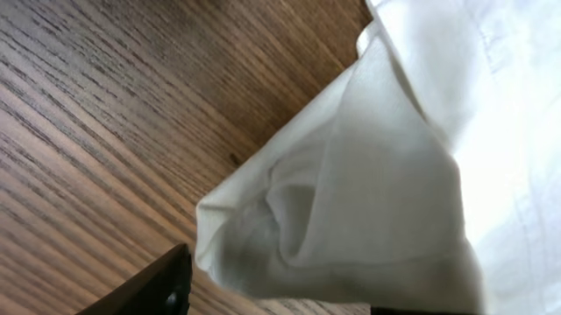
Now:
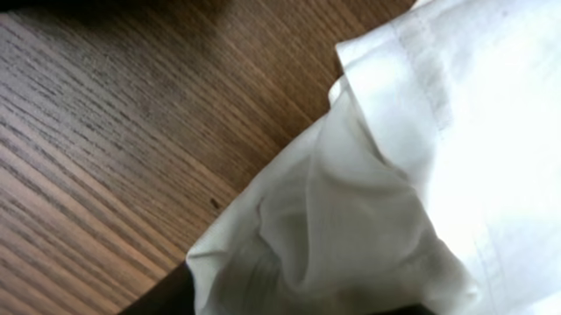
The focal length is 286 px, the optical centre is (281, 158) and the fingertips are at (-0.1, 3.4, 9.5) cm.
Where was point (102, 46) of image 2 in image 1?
out of view
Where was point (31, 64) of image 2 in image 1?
out of view
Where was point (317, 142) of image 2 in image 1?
[345, 93]
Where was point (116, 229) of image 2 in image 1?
[129, 185]
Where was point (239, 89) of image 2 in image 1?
[265, 28]
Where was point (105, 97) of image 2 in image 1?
[116, 35]
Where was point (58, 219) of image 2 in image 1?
[69, 172]
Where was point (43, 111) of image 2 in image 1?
[48, 50]
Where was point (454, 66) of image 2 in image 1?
out of view
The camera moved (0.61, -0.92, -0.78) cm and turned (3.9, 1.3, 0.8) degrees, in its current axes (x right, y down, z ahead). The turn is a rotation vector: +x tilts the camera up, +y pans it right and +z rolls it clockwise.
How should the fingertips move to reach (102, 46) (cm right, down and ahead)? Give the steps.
Same point in image 1: out of view, so can't triangulate
Depth by eye ≈ 8.1 cm
Right of the camera = (x − centre x) × depth ÷ focal length = (102 − 281) × 8.1 ÷ 286 = -5.1 cm
Down from the camera = (y − centre y) × depth ÷ focal length = (46 − 158) × 8.1 ÷ 286 = -3.2 cm
Offset = (right, down, depth) − fingertips = (-5.1, -3.2, 8.1) − (-0.1, 3.4, 9.5) = (-5.0, -6.6, -1.4) cm
Is that point where the fingertips would close? no
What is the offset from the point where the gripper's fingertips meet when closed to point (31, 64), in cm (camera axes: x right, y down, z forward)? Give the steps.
Same point in image 1: out of view, so can't triangulate
Depth by eye ≈ 8.1 cm
Right of the camera = (x − centre x) × depth ÷ focal length = (31 − 281) × 8.1 ÷ 286 = -7.1 cm
Down from the camera = (y − centre y) × depth ÷ focal length = (64 − 158) × 8.1 ÷ 286 = -2.7 cm
Offset = (right, down, depth) − fingertips = (-7.1, -2.7, 8.1) − (-0.1, 3.4, 9.5) = (-7.0, -6.1, -1.4) cm
Is that point where the fingertips would close? no
